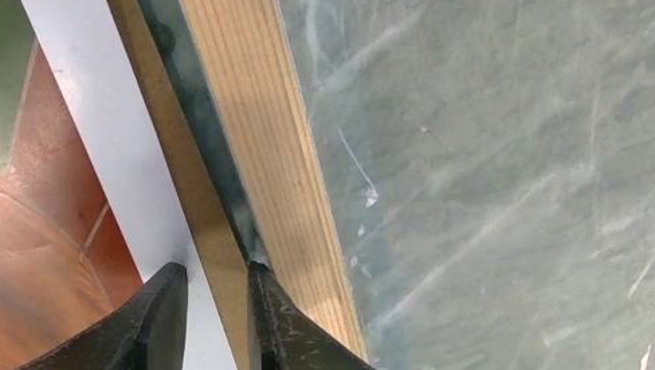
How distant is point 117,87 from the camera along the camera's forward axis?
11.7cm

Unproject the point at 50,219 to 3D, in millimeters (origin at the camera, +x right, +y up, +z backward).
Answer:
(-64, -8, -126)

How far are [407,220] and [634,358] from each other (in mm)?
131

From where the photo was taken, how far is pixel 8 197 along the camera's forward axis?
121 mm

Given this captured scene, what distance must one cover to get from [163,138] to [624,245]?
0.155 metres

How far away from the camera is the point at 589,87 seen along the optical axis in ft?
0.543

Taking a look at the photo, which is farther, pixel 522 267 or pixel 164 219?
pixel 522 267

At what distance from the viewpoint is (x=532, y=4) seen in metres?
0.147

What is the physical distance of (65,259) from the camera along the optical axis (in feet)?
0.434

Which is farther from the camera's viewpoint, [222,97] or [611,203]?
[611,203]

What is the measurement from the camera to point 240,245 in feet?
0.489

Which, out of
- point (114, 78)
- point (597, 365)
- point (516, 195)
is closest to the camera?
point (114, 78)

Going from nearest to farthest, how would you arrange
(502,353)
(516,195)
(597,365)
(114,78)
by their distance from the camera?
(114,78), (516,195), (502,353), (597,365)

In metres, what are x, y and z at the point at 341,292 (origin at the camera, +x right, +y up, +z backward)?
(0.003, -0.032, -0.172)

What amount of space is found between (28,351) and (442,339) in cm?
12.9

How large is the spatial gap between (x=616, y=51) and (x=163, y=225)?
12.4 cm

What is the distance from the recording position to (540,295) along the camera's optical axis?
0.202 metres

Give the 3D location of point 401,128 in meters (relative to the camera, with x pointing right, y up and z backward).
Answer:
(0.018, 0.014, -0.152)

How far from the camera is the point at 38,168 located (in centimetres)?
12.0

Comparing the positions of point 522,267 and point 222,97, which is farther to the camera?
point 522,267

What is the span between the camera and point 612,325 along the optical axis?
0.223 meters

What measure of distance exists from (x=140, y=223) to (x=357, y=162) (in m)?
0.057

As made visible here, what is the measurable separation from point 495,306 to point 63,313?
0.443 ft
